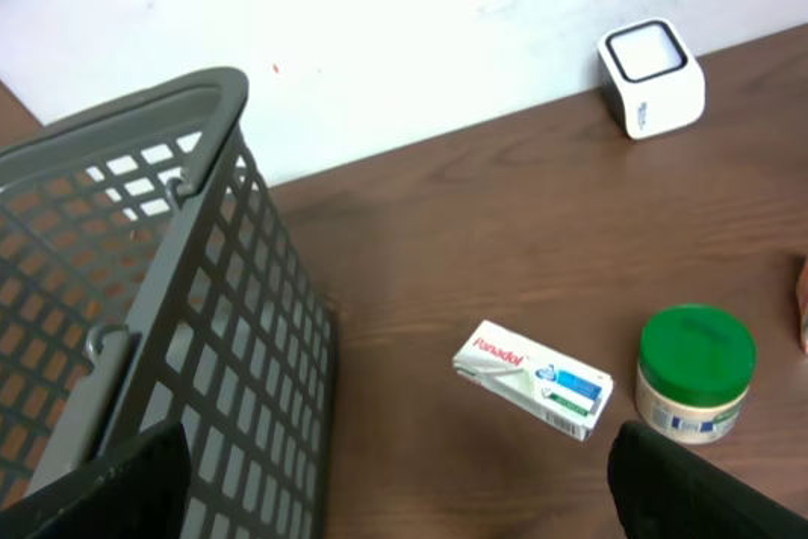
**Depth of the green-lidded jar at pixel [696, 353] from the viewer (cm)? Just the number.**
30.8

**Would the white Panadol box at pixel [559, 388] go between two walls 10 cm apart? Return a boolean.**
True

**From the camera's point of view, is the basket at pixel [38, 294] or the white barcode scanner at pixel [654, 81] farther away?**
white barcode scanner

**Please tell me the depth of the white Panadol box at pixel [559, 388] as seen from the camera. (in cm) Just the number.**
37.6

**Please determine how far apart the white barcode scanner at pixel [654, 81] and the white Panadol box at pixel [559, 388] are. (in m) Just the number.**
0.378

